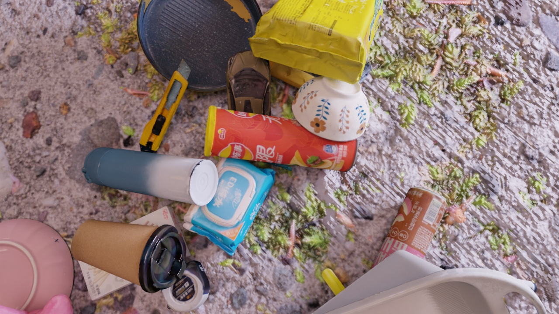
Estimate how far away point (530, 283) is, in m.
0.56
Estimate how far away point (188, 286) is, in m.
0.58
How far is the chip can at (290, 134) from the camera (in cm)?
58.2
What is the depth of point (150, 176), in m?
0.55
